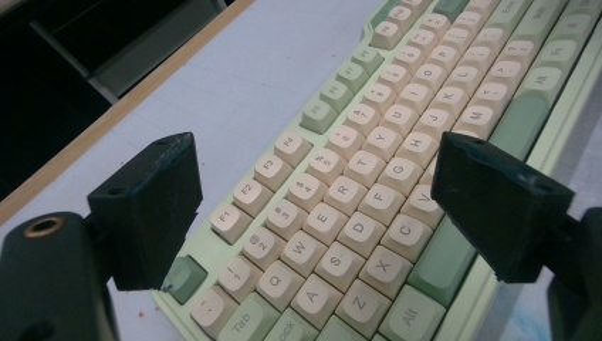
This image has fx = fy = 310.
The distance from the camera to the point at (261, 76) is 31.3 cm.
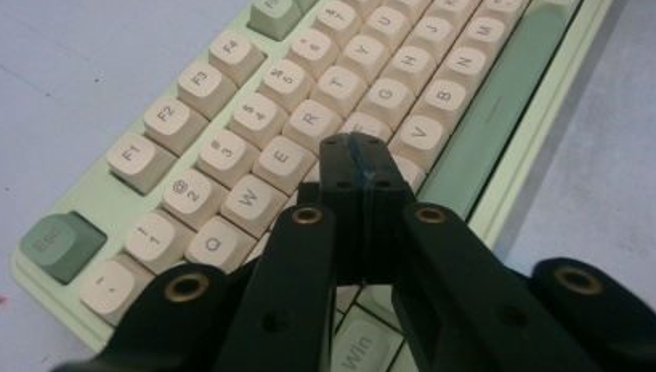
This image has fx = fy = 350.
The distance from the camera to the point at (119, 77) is 19.7 cm.
